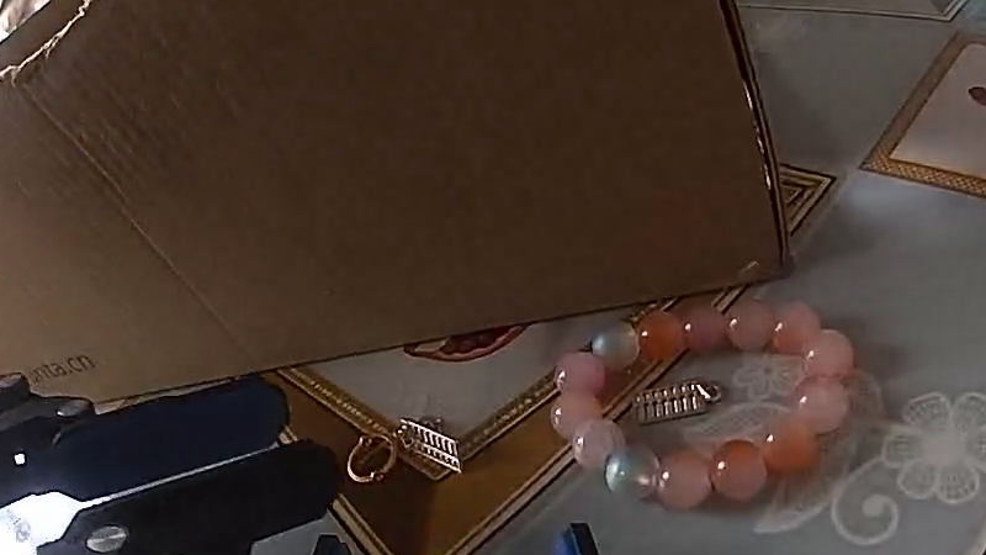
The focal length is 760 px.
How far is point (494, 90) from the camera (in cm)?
12.9
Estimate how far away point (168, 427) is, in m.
0.160
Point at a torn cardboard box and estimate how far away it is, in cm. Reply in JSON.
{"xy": [430, 77], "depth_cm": 12.8}
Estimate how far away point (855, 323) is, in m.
0.133
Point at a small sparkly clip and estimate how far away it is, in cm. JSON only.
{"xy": [684, 398], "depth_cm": 14.3}
